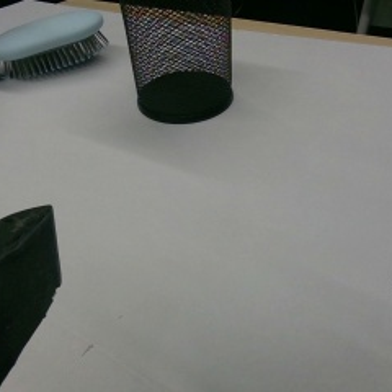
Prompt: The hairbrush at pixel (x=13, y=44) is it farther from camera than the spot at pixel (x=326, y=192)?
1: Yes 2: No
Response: 1

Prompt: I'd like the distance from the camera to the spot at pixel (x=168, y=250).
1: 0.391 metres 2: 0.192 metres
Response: 2

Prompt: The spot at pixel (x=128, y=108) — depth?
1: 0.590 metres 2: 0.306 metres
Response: 2

